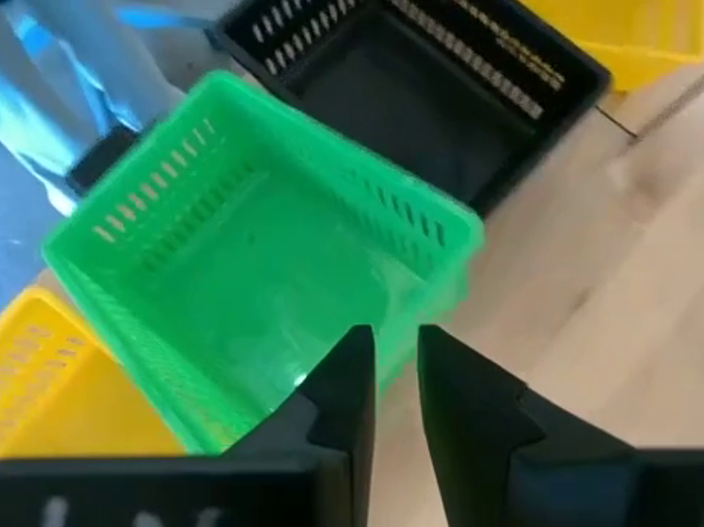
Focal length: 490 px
When the black basket at pixel (438, 75) and the green basket at pixel (255, 238) are compared, the object farther from the robot's fingertips is the black basket.
Left/right direction to push the green basket at pixel (255, 238) to the yellow basket at pixel (35, 398): left.
the on-screen vertical direction for getting the yellow basket at pixel (35, 398) to the black basket at pixel (438, 75) is up
